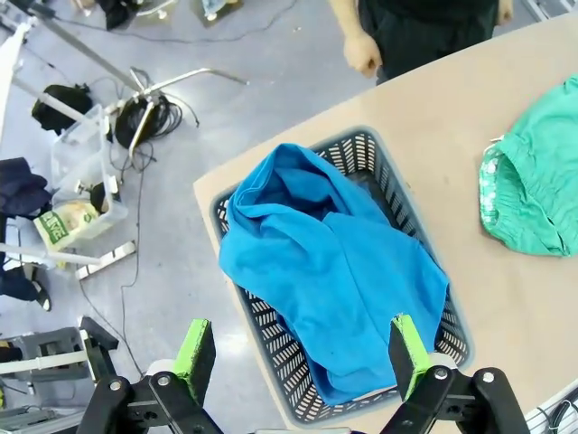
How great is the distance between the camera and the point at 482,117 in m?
0.442

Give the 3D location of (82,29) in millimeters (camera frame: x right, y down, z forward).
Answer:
(-1886, -1736, 2194)

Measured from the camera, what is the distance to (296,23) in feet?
5.139

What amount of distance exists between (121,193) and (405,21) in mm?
1654

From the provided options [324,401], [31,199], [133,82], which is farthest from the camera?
[31,199]

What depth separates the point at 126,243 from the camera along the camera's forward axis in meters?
1.582

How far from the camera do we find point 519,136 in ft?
1.237

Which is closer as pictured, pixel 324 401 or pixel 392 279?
pixel 392 279

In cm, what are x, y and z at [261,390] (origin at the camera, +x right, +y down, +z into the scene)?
(-12.5, 75.4, 132.2)

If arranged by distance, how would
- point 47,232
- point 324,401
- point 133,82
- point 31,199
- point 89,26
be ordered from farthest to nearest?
point 89,26 > point 31,199 > point 47,232 > point 133,82 > point 324,401

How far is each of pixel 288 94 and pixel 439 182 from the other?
1.205 metres

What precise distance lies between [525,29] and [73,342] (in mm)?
2423

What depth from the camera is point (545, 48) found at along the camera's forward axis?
1.375 feet

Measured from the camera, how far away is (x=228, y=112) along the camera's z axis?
5.154ft

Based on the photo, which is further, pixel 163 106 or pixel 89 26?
pixel 89 26

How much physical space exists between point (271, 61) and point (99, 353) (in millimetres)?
1839

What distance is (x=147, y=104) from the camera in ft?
5.552

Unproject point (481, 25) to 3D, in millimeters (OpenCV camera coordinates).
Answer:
(428, -432, 549)

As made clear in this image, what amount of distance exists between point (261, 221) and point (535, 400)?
19.76 inches

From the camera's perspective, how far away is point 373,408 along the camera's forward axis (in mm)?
309

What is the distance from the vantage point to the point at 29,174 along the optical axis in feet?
5.524

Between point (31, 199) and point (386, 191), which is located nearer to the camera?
point (386, 191)

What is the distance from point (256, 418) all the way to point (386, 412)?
3.679 ft
